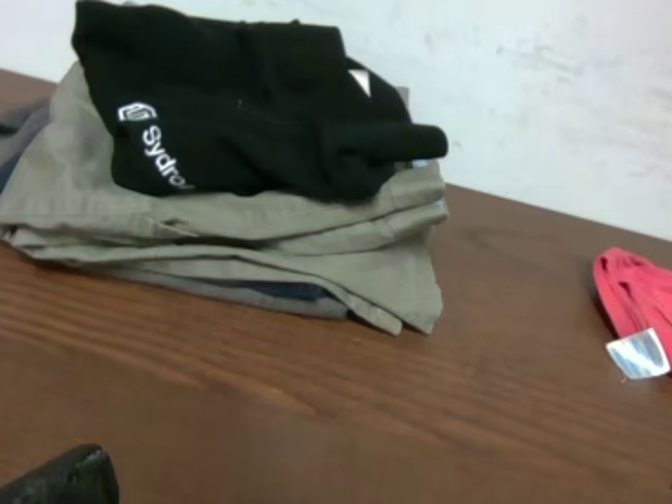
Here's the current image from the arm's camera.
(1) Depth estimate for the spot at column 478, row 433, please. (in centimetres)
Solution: 33.1cm
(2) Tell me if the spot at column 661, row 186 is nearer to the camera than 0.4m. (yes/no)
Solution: no
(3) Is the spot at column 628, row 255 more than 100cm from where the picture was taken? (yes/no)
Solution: no
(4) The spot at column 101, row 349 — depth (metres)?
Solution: 0.341m
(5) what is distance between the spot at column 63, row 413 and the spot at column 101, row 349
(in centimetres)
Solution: 4.7cm
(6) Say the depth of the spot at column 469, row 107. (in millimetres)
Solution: 576mm
